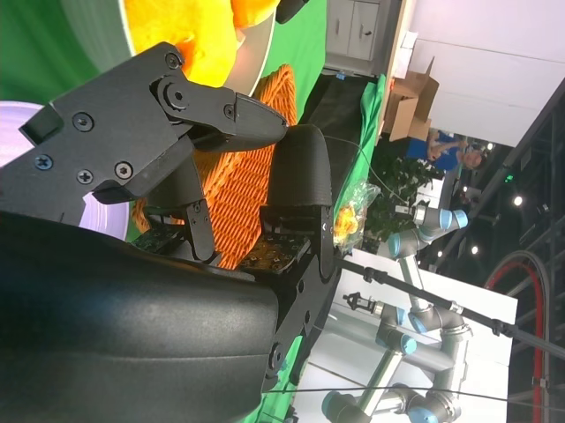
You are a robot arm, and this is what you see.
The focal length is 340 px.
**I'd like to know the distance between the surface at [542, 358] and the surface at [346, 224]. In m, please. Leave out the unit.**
3.681

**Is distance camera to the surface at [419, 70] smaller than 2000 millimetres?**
No.

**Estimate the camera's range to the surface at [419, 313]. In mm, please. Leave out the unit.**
1639

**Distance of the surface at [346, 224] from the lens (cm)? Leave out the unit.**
117.5

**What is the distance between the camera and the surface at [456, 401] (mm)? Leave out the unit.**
1494

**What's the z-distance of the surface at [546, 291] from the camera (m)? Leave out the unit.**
4.026

